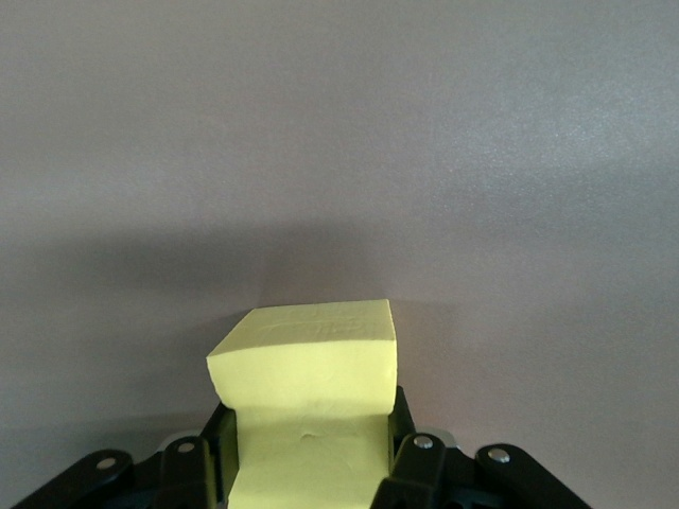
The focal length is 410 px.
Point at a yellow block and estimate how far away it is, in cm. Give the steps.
Location: (305, 373)
Edge pixels: (237, 412), (392, 403)
Size in pixels = √((392 - 237)² + (412 - 403)²) = 155 px
True size ≈ 5.2 cm
Distance = focal length × true size / size in pixels = 410 × 5.2 / 155 = 13.8 cm
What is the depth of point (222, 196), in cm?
18.6
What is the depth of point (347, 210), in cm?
18.3
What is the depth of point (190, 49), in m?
0.179
